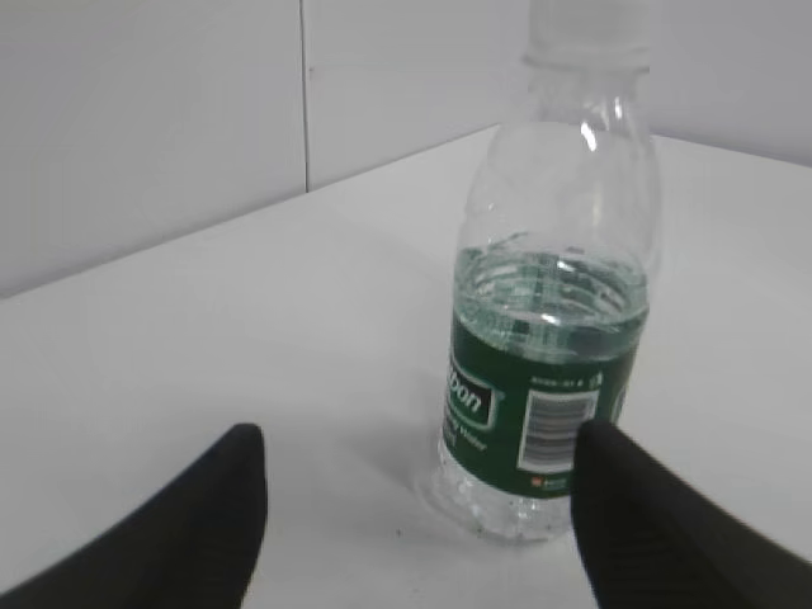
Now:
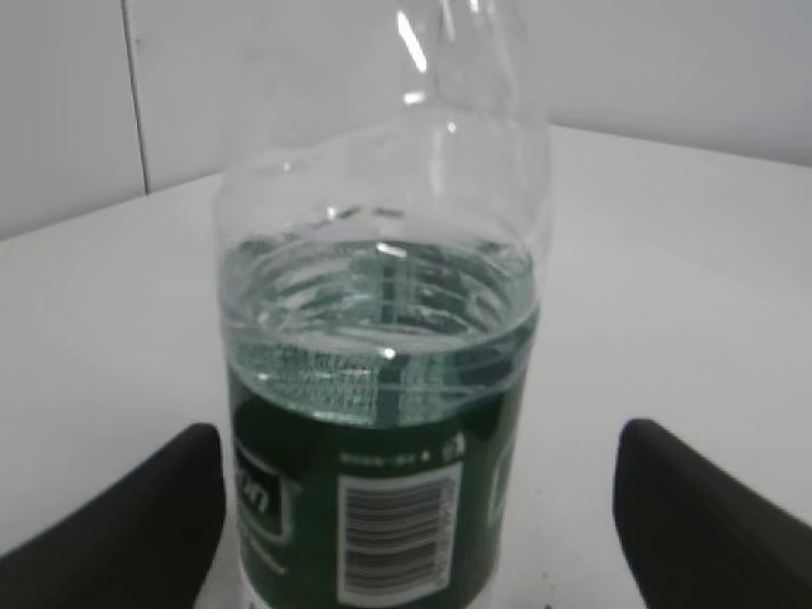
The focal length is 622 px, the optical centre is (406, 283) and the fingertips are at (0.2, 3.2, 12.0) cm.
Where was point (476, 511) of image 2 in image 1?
[603, 421]
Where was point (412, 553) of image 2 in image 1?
[564, 441]
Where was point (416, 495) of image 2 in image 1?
[571, 406]
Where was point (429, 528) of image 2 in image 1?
[575, 427]
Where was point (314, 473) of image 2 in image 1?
[514, 388]
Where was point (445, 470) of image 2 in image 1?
[590, 393]
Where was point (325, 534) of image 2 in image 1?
[515, 425]
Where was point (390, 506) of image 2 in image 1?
[556, 411]
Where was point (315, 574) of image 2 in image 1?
[504, 449]
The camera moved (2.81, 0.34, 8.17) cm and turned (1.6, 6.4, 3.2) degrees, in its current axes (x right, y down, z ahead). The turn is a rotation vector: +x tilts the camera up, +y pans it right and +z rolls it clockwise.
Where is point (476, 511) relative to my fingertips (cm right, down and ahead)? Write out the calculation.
In image 1: (603, 421)
Lens distortion: small
Corrected for the turn = (603, 421) rotated by (-1.6, -6.4, -3.2) degrees = (537, 426)
Disparity in y = 426 − 511 = -85 px
Pixels from centre = 426 − 283 = 143 px
Depth = (focal length × move down − pixels from centre × move ahead) / disparity = (622 × 0.34 − 143 × 8.17) / (-85) = (211.48 − 1168.31) / (-85) = -956.83 / (-85) = 11.3 cm
Right of the camera = (x − centre x) × depth / focal length = (476 − 406) × 11.3 / 622 = 1.3 cm
Down from the camera = (y − centre y) × depth / focal length = (511 − 283) × 11.3 / 622 = 4.1 cm
Offset = (right, down, depth) − fingertips = (1.3, 4.1, 11.3) − (0.2, 3.2, 12.0) = (1.1, 0.9, -0.7) cm
Between the fingers? yes
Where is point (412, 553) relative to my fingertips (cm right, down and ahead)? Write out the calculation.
In image 1: (564, 441)
Lens distortion: small
Corrected for the turn = (564, 441) rotated by (-1.6, -6.4, -3.2) degrees = (502, 449)
Disparity in y = 449 − 553 = -104 px
Pixels from centre = 449 − 283 = 166 px
Depth = (focal length × move down − pixels from centre × move ahead) / disparity = (622 × 0.34 − 166 × 8.17) / (-104) = (211.48 − 1356.22) / (-104) = -1144.74 / (-104) = 11.0 cm
Right of the camera = (x − centre x) × depth / focal length = (412 − 406) × 11.0 / 622 = 0.1 cm
Down from the camera = (y − centre y) × depth / focal length = (553 − 283) × 11.0 / 622 = 4.8 cm
Offset = (right, down, depth) − fingertips = (0.1, 4.8, 11.0) − (0.2, 3.2, 12.0) = (-0.1, 1.6, -1.0) cm
Between the fingers? maybe
